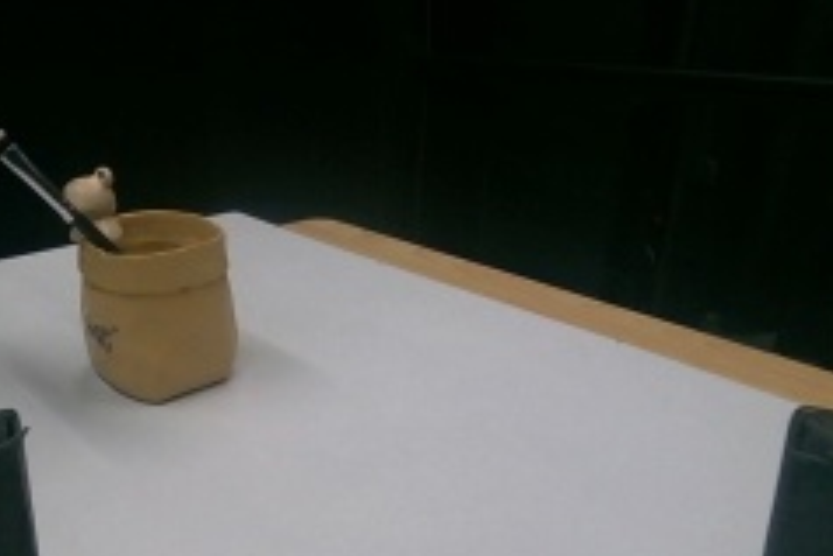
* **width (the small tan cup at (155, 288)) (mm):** 69
